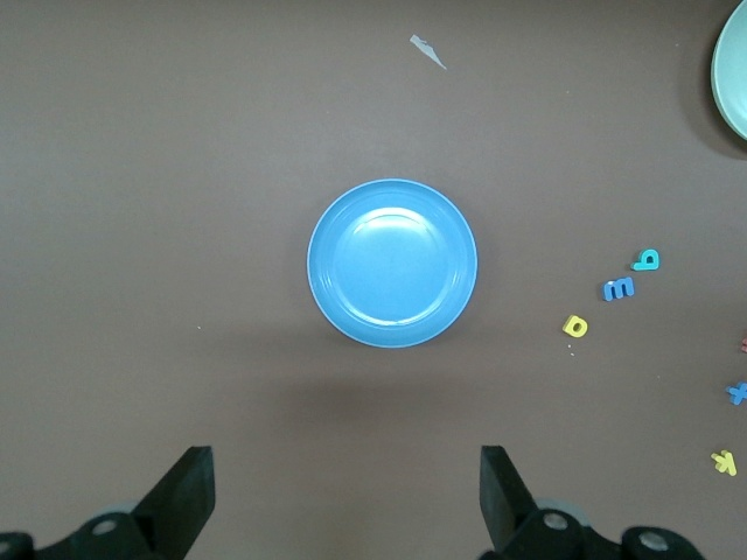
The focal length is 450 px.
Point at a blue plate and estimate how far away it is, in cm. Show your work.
Pixel: (392, 253)
Edge pixels: (307, 263), (476, 263)
Size in the image = 476 - 307 = 169 px
Actual size: about 19.7 cm
Depth = focal length * actual size / size in the image = 450 * 19.7 / 169 = 52.5 cm
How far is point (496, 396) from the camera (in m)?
0.572
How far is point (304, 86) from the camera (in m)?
0.526
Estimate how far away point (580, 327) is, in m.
0.562
